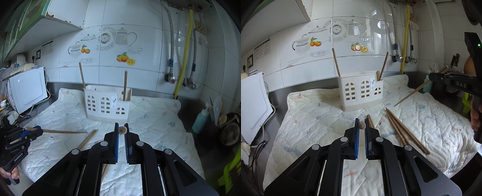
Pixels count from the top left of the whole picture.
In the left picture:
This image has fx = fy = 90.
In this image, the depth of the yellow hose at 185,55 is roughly 33 cm.
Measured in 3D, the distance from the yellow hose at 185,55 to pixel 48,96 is 96 cm.
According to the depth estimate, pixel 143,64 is 45 cm from the camera.
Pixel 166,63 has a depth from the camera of 42 cm.
